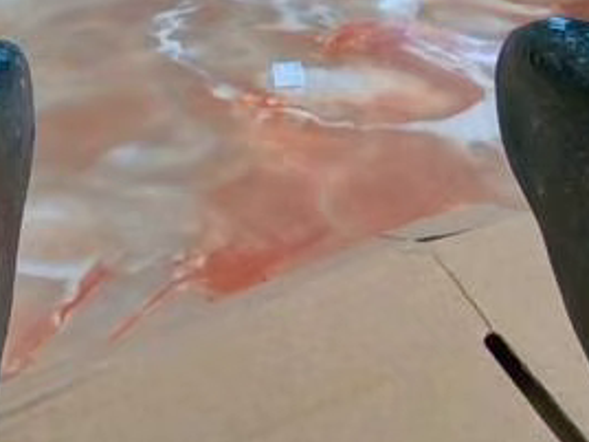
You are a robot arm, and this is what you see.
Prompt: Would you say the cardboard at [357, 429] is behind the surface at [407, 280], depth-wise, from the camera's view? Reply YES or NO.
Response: NO

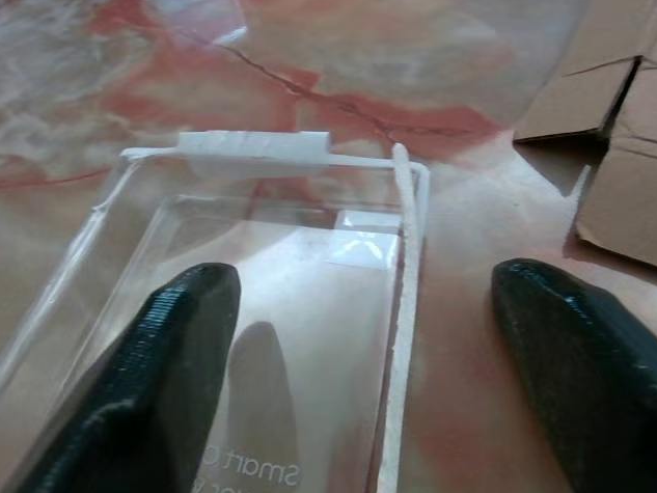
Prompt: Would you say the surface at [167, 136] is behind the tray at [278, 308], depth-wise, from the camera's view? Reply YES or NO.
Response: YES

